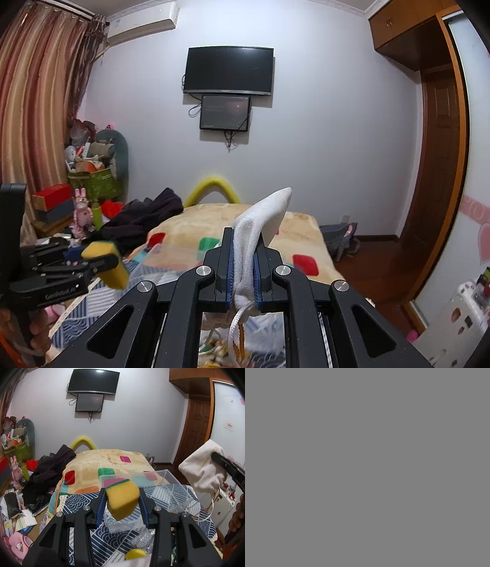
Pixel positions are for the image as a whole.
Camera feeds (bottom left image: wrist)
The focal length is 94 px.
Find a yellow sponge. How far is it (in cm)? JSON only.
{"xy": [122, 499], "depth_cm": 10.1}
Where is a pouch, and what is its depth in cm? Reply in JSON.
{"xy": [202, 467], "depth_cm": 13.0}
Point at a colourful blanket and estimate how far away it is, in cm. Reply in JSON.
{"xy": [110, 460], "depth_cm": 72.1}
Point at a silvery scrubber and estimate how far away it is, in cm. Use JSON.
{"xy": [142, 539], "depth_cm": 16.7}
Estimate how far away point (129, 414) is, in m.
1.387
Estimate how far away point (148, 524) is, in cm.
6.4
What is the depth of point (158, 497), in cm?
31.0
